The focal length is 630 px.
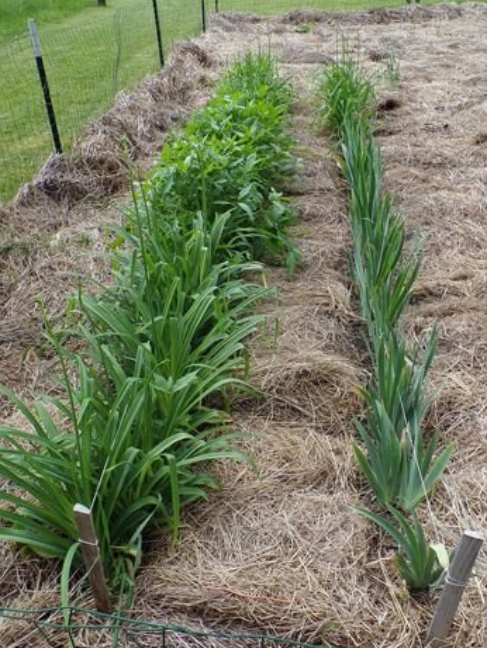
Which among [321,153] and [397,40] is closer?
[321,153]

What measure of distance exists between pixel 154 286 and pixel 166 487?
824mm

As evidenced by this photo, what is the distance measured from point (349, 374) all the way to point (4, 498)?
1375mm

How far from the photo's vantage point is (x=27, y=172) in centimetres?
492

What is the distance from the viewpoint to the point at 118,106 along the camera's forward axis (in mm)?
5586

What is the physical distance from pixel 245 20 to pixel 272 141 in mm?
9104

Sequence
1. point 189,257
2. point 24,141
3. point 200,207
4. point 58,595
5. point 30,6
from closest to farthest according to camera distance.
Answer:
point 58,595 < point 189,257 < point 200,207 < point 24,141 < point 30,6

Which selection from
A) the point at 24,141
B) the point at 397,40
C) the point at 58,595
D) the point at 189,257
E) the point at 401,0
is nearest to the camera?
the point at 58,595

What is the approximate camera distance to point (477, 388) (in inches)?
96.6

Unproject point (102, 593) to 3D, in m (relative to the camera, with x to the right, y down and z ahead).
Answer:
(-0.36, 0.68, 1.56)

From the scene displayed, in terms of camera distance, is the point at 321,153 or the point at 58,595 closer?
the point at 58,595

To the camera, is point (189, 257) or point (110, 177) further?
point (110, 177)

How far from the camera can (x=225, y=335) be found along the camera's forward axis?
2.41 m

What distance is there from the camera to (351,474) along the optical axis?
6.85ft

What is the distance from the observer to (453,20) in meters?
11.6

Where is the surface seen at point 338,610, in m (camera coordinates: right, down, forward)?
(0.25, 0.75, 1.61)

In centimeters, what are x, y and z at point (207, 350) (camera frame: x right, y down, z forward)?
(-14, 10, 243)

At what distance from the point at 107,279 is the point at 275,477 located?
1.65 m

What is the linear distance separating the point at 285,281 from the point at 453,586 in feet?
6.80

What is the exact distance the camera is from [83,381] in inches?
74.8

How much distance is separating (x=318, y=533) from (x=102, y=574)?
0.66 meters

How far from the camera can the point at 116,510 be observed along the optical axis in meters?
1.77

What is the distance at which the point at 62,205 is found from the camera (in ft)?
13.7
